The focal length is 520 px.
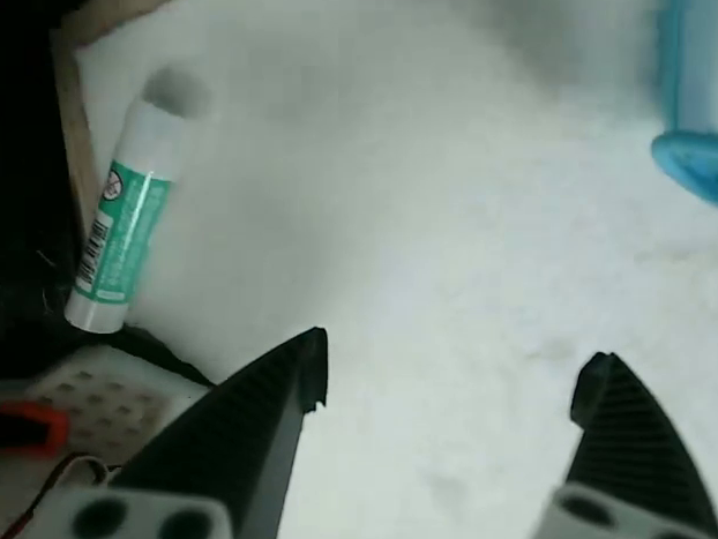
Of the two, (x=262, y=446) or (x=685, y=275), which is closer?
(x=262, y=446)

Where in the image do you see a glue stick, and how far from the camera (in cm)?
[120, 224], 16.5 cm

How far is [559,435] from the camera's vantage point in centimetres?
24.1

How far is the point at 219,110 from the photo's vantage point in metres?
0.184

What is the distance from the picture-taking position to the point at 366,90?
0.187 meters

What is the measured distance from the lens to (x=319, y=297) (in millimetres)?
209

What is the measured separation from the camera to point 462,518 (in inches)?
9.84

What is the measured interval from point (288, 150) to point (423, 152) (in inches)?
1.98

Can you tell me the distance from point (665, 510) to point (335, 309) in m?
0.146

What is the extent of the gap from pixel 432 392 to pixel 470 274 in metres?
0.056

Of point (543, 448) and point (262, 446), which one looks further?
point (543, 448)

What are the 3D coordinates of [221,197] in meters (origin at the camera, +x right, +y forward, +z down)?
(-0.051, 0.193, -0.026)

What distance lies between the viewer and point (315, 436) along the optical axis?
22.8 centimetres

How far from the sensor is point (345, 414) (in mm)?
226

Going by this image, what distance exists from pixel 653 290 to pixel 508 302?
0.064m

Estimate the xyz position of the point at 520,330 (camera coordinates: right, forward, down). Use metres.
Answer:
(0.069, 0.222, 0.026)

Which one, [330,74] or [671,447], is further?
[330,74]

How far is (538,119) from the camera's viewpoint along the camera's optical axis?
0.643 feet
